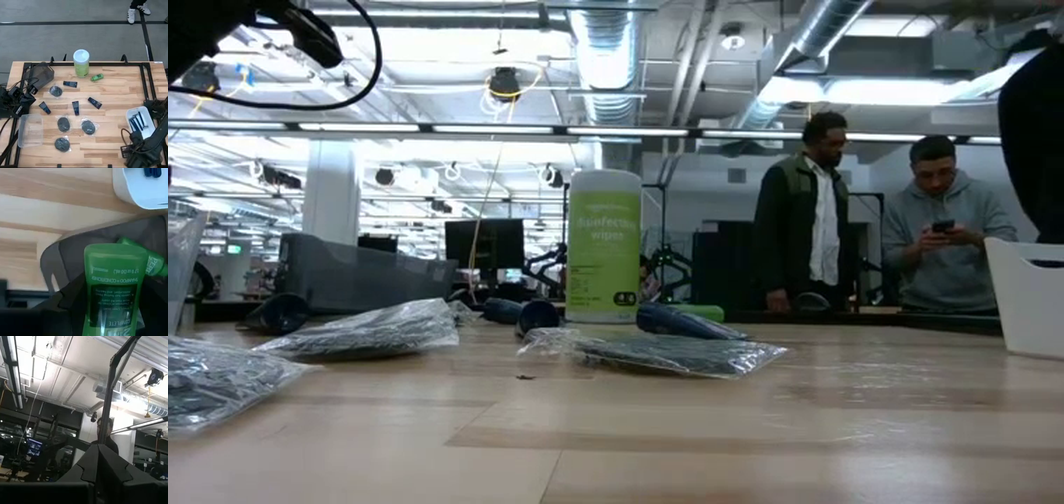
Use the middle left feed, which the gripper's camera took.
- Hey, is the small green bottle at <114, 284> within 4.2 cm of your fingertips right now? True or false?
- true
